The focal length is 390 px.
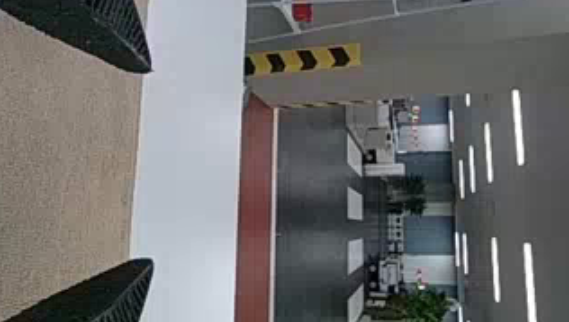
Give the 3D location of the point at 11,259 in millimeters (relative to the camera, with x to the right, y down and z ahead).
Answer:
(-177, 64, 261)

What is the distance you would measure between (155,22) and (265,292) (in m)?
2.891

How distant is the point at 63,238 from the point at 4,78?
11.8 centimetres

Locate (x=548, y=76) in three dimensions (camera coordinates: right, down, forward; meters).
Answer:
(1.619, -0.521, 2.304)

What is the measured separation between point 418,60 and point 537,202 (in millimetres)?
4157

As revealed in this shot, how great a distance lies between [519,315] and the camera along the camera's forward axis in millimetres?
6175

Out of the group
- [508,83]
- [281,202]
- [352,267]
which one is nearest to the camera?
[508,83]

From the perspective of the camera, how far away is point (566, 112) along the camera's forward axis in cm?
406.9

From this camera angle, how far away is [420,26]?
6.725ft

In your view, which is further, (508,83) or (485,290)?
(485,290)

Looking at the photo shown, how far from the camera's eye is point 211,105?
1.708 ft

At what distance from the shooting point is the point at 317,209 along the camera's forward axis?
473.3 cm

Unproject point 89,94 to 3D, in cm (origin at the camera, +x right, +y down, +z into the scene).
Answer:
(-15.6, -5.3, 32.1)

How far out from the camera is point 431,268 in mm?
12946

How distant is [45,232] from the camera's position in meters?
0.283

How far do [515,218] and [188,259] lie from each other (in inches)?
278.21

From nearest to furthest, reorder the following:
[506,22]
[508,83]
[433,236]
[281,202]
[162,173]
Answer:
[162,173] → [506,22] → [508,83] → [281,202] → [433,236]

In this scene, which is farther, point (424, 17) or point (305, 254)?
point (305, 254)

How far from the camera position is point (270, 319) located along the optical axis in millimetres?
3103

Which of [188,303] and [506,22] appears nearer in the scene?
[188,303]

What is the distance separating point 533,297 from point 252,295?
4.619 metres

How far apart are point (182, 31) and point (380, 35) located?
6.079 ft

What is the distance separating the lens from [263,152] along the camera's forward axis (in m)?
3.103
